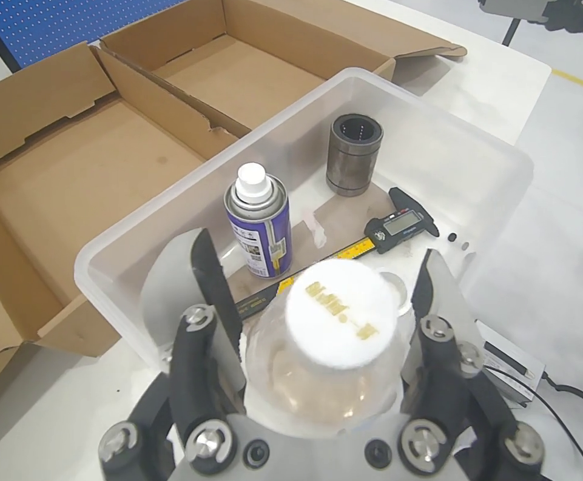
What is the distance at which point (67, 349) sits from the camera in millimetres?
208

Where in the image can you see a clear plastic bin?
[448, 120]

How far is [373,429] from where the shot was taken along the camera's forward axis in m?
0.060

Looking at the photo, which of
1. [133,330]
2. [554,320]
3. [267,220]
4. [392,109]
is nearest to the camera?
[133,330]

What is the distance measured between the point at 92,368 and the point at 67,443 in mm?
55

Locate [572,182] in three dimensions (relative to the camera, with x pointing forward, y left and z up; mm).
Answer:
(1262, -1379, 293)

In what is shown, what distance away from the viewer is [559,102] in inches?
63.33

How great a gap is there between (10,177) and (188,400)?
1.390 ft

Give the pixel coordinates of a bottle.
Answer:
(333, 317)

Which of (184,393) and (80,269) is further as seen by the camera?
(80,269)

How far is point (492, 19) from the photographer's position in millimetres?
2238

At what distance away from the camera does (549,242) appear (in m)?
1.094

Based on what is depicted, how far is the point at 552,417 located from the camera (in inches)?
20.87

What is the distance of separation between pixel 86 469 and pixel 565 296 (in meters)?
1.403

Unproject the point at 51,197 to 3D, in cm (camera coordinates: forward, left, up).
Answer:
(33.1, 26.4, 4.8)

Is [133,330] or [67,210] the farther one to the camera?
[67,210]

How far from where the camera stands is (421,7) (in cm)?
235.2

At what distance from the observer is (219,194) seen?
0.237 m

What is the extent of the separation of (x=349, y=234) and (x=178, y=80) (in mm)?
355
